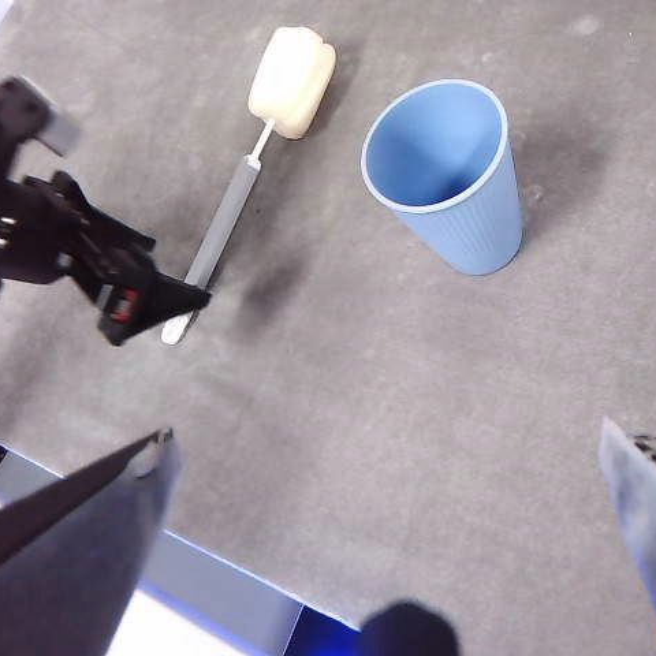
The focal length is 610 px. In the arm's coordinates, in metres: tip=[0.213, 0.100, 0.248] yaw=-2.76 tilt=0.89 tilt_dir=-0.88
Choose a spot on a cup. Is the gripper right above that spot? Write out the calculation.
Cup: at (446, 176)
Spot straight below the gripper: (544, 561)
Gap right in the image ≈ -0.034 m
Gap up in the image ≈ 0.234 m
Image right, in the arm's axes = (cos(yaw), sin(yaw)) = (cos(-2.76), sin(-2.76)) = (-0.928, -0.372)
Image up, in the arm's axes = (-sin(yaw), cos(yaw)) = (0.372, -0.928)
Move = gap right × image right + gap up × image up = -0.034 × (-0.928, -0.372) + 0.234 × (0.372, -0.928) = (0.119, -0.205) m
Goal = tip + move = (0.213, 0.100) + (0.119, -0.205) = (0.332, -0.105) m
Length of the move = √(0.119² + (-0.205)²) = 0.237 m
Lined up (within 0.02 m)? 0.237 ≥ 0.02, so no
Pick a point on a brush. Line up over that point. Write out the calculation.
Brush: at (242, 192)
Spot straight below the gripper: (544, 561)
Gap right in the image ≈ -0.211 m
Gap up in the image ≈ 0.285 m
Image right, in the arm's axes = (cos(yaw), sin(yaw)) = (cos(-2.76), sin(-2.76)) = (-0.928, -0.372)
Image up, in the arm's axes = (-sin(yaw), cos(yaw)) = (0.372, -0.928)
Move = gap right × image right + gap up × image up = -0.211 × (-0.928, -0.372) + 0.285 × (0.372, -0.928) = (0.302, -0.186) m
Goal = tip + move = (0.213, 0.100) + (0.302, -0.186) = (0.515, -0.086) m
Length of the move = √(0.302² + (-0.186)²) = 0.355 m
Lined up before moving (within 0.02 m)? 0.355 ≥ 0.02, so no
